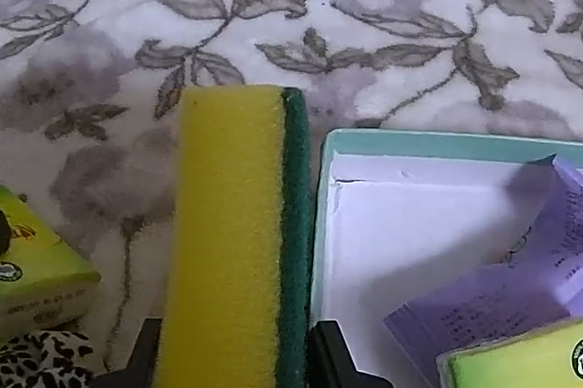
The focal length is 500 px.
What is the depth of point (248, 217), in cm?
9.6
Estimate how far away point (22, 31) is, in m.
0.260
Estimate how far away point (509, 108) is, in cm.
19.3
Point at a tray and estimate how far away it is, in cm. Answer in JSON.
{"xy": [413, 210], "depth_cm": 17.6}
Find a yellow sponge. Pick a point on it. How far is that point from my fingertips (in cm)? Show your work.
Where the fingertips would meet: at (238, 339), depth ≈ 12.9 cm
Yellow sponge: at (228, 379), depth ≈ 8.6 cm
Forward = object depth - fingertip depth = 8.6 - 12.9 = -4.3 cm
Right of the fingertips ≈ -0.2 cm
Down from the fingertips ≈ -0.5 cm
Distance = √(forward² + right² + down²) = √((-4.3)² + (-0.2)² + (-0.5)²) = 4.3 cm
